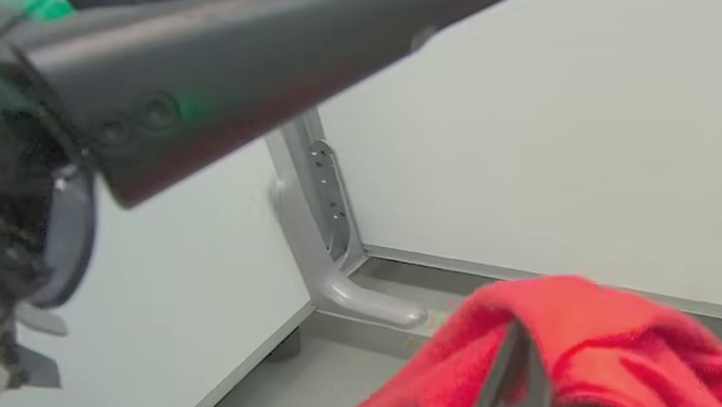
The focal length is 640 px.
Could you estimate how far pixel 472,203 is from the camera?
0.784 meters
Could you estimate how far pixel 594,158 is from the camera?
0.651 meters
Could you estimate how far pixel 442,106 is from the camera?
0.740 meters
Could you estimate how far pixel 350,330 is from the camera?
0.907 meters
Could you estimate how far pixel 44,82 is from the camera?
0.109 meters
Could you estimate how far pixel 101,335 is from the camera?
0.632 meters
